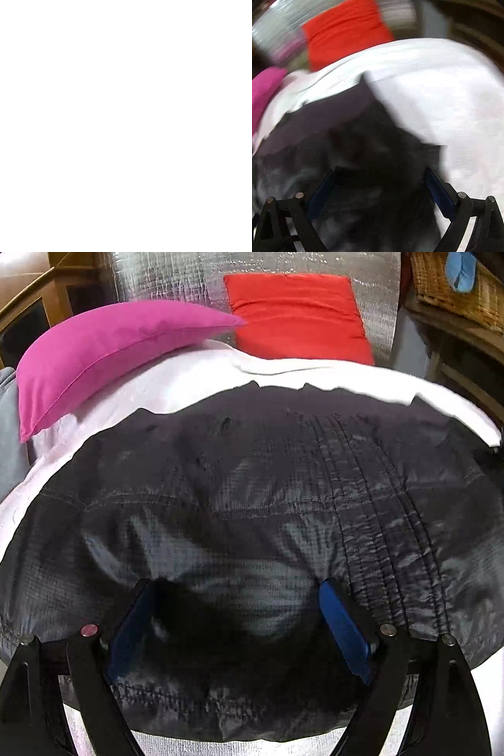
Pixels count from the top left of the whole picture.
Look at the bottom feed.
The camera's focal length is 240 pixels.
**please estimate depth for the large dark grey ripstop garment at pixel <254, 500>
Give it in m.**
It's about 0.129 m away.

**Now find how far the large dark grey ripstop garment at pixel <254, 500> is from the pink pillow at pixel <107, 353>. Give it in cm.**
I'd say 30.0 cm.

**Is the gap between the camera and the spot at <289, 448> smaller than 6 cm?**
nope

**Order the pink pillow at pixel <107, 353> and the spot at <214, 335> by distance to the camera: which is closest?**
The pink pillow at pixel <107, 353> is the nearer one.

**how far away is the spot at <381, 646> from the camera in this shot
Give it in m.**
0.060 m.

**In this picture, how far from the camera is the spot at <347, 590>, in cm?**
9.7 cm.

